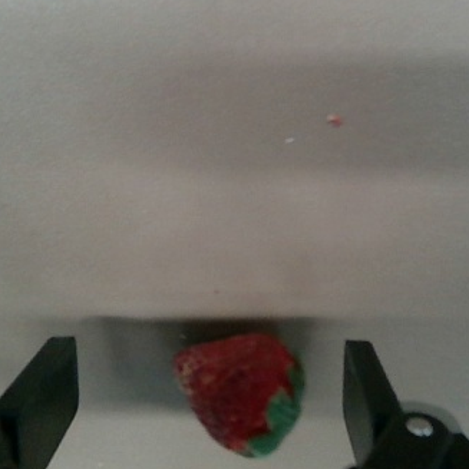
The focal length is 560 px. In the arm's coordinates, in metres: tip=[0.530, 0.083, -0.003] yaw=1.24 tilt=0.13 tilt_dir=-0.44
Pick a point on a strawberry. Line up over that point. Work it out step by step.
Strawberry: pixel (240, 382)
Where the gripper would land: (215, 360)
Gap right in the image ≈ 0.009 m
Gap up in the image ≈ 0.005 m (measured in the arm's xy plane; from this camera angle, the point appears below the landing spot)
Image right, in the arm's axes = (cos(yaw), sin(yaw)) = (cos(1.24), sin(1.24)) = (0.325, 0.946)
Image up, in the arm's axes = (-sin(yaw), cos(yaw)) = (-0.946, 0.325)
Move = gap right * image right + gap up * image up = 0.009 * (0.325, 0.946) + 0.005 * (-0.946, 0.325) = (-0.002, 0.010) m
Target = tip + move = (0.530, 0.083) + (-0.002, 0.010) = (0.528, 0.093) m
Distance to move = sqrt((-0.002)^2 + 0.010^2) = 0.010 m
Lined up to begin with (within 0.02 m)? 0.010 < 0.02, so yes
